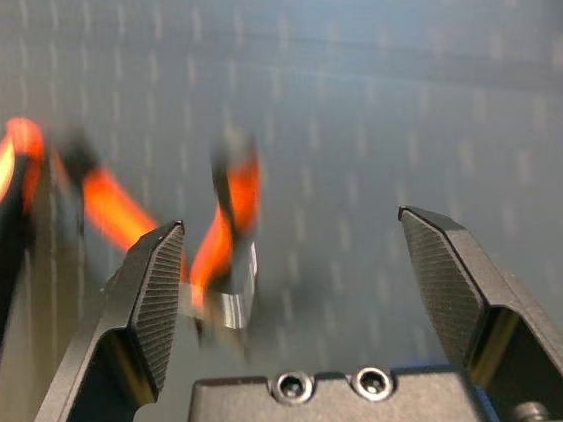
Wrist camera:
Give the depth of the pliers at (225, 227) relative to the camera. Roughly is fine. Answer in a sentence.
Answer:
Measured from the camera, the pliers at (225, 227) is 211 mm away.
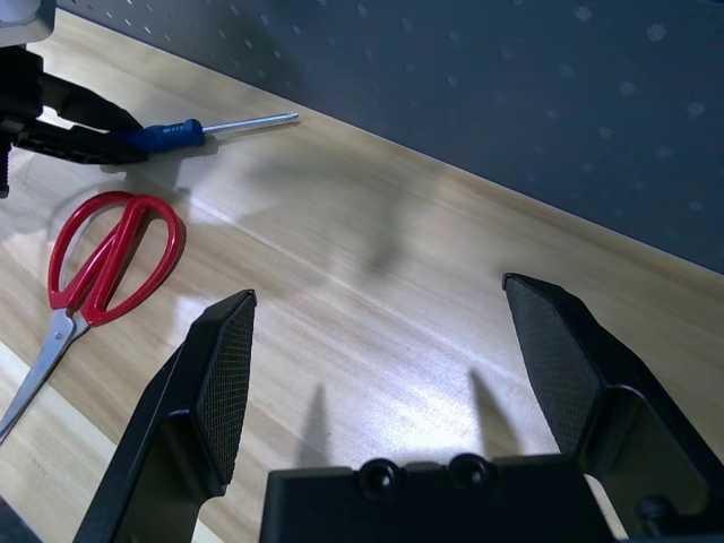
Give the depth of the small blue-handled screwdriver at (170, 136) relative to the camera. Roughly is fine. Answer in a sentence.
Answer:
Measured from the camera, the small blue-handled screwdriver at (170, 136) is 277 mm away.
